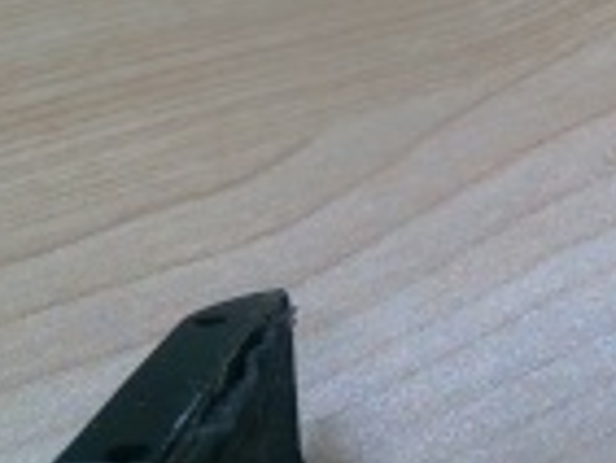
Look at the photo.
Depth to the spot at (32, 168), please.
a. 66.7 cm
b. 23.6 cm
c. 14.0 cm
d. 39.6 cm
c.
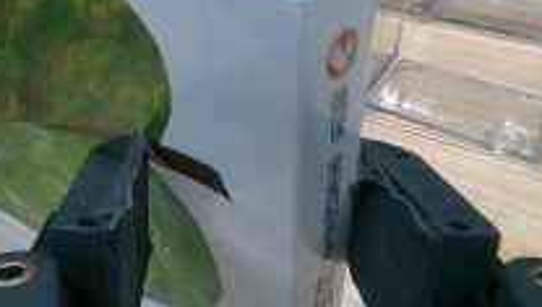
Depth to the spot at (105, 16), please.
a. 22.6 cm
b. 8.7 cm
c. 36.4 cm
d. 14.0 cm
b.
